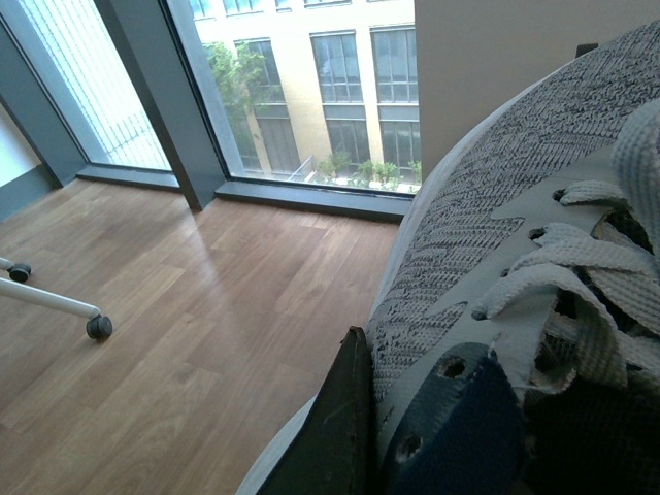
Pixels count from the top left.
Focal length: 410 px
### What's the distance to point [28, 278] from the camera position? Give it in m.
about 1.316 meters

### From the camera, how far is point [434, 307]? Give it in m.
about 0.082 meters

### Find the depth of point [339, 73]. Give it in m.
about 1.109 meters

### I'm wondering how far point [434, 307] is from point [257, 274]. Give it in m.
about 1.057 meters

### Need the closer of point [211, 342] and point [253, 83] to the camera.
point [211, 342]

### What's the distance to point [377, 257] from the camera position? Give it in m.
about 1.079 meters

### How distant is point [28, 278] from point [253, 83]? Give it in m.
about 0.958 meters

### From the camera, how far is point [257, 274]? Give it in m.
about 1.115 meters

